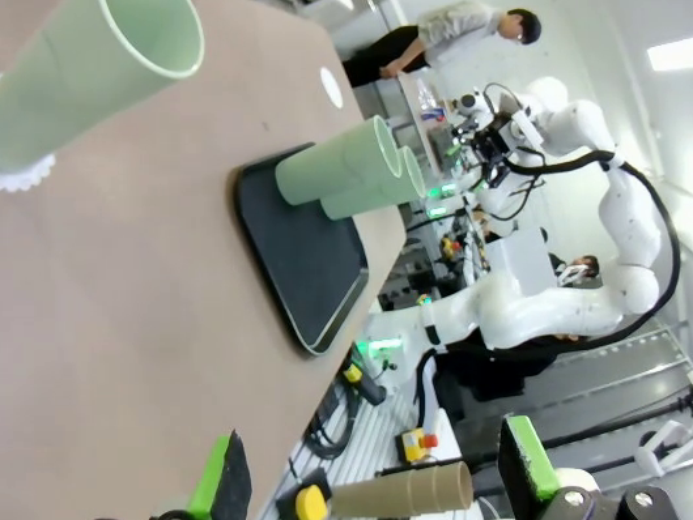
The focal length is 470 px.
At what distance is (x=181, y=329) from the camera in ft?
1.33

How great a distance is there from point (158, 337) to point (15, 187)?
6.78 inches

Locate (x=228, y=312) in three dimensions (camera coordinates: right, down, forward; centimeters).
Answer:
(-12.2, 5.4, 47.8)

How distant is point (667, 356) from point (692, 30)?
116.31 inches

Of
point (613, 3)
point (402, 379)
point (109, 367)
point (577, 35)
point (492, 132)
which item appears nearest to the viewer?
point (109, 367)

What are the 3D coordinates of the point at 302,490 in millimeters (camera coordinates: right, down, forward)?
(-71, 371, 705)

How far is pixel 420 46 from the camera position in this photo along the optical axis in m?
2.46

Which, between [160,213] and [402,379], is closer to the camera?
[160,213]

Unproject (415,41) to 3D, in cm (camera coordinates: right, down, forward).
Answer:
(38.6, -123.5, 247.9)

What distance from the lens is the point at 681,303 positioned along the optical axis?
12.382 feet

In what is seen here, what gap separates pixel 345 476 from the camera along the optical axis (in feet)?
2.90

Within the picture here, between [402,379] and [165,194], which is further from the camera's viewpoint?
[402,379]

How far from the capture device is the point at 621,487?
2.68 meters

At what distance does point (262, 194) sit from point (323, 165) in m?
0.09

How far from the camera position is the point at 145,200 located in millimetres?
406

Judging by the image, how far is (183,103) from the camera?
1.632 feet

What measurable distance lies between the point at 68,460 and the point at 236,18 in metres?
0.66

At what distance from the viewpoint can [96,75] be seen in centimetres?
20.8

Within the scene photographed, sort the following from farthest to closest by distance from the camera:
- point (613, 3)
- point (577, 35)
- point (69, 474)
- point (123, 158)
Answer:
point (577, 35) > point (613, 3) > point (123, 158) > point (69, 474)

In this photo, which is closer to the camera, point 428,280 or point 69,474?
point 69,474

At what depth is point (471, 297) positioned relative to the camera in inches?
43.20

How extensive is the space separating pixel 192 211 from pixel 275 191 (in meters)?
0.19

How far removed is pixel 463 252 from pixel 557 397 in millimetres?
2196
